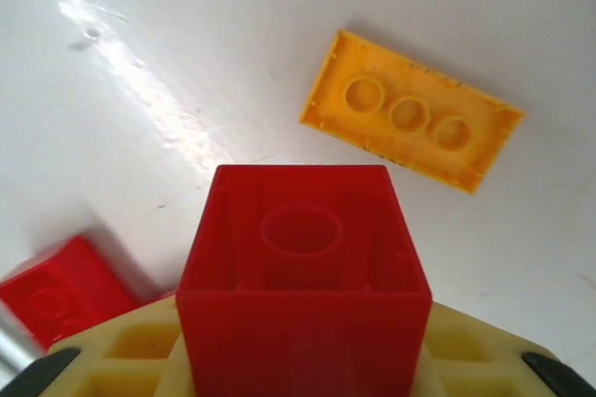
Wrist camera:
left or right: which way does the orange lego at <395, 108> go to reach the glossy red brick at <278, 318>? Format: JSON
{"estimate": "left"}
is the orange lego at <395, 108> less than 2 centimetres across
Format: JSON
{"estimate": false}
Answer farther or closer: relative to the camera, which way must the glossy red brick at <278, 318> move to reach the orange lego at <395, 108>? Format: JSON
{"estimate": "farther"}
